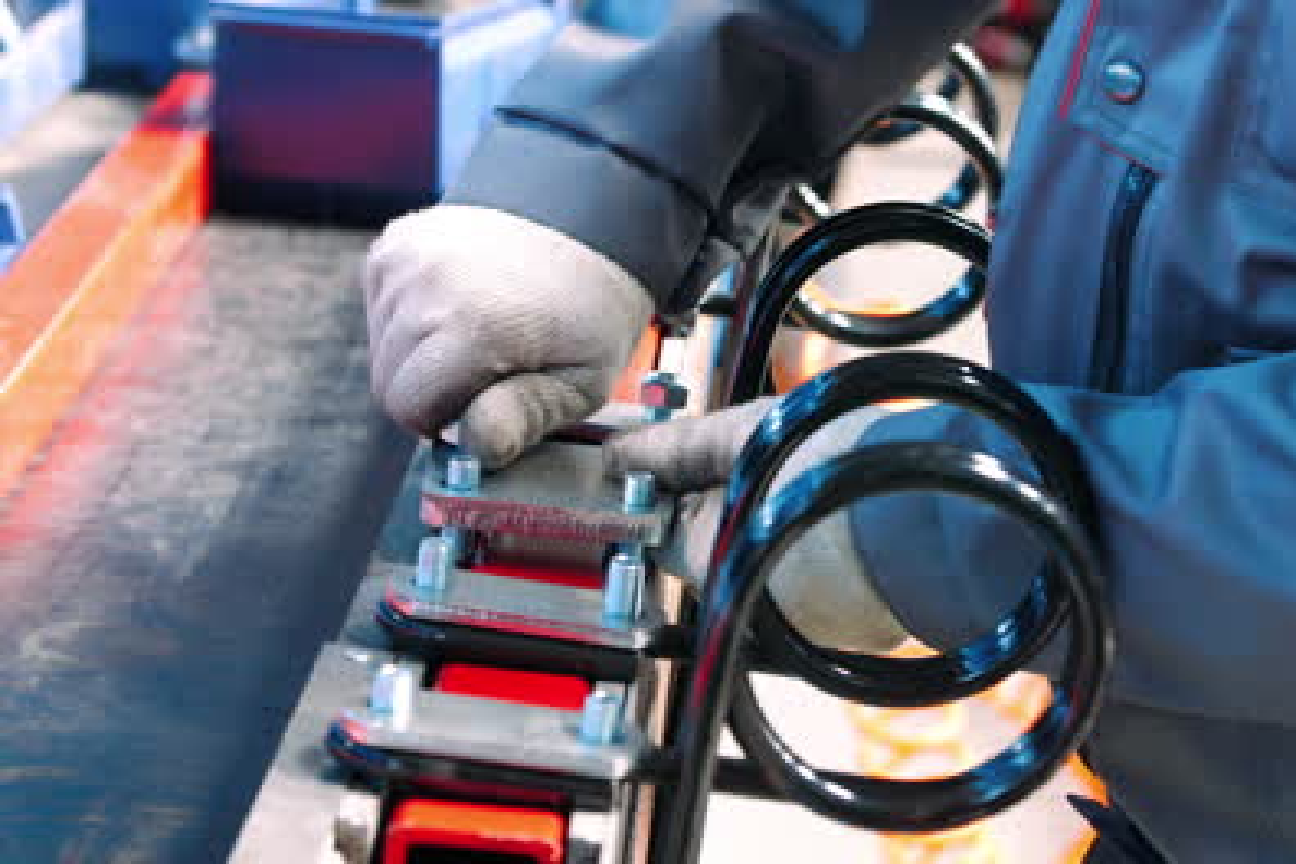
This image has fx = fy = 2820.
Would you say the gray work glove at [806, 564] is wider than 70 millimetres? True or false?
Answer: True
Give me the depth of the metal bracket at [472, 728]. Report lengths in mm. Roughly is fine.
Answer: 983
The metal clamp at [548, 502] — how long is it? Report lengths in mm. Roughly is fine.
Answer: 100
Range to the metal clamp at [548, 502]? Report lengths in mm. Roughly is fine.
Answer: 1112
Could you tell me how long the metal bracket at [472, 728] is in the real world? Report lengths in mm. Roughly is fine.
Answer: 115
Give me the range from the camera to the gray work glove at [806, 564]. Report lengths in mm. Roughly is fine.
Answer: 1094
